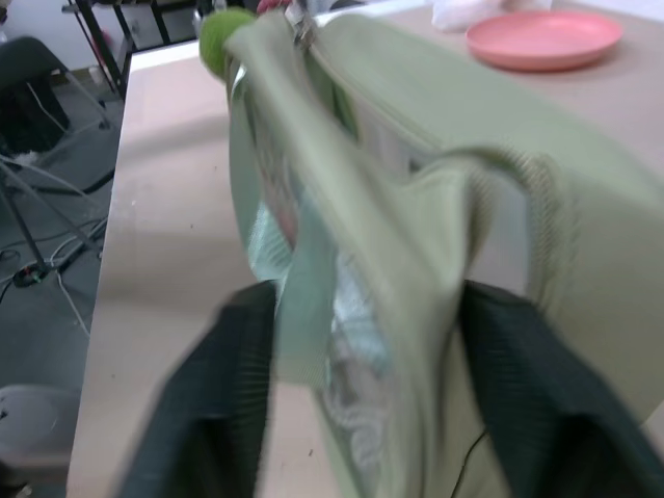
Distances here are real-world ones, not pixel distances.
Point (x=427, y=418) and point (x=367, y=95) are 0.101 meters apart.
Point (x=234, y=371) and point (x=609, y=23) are 0.697 meters apart.
Of point (x=609, y=23) and point (x=427, y=418), the one sitting further away is point (x=609, y=23).
Point (x=367, y=95) is at a depth of 0.137 meters.
Going straight from point (x=248, y=470) to point (x=269, y=83) covers 0.113 meters.
The estimated depth of point (x=248, y=470) from the camera is 0.069 meters.
Point (x=269, y=83) sits 0.134 meters from the camera.
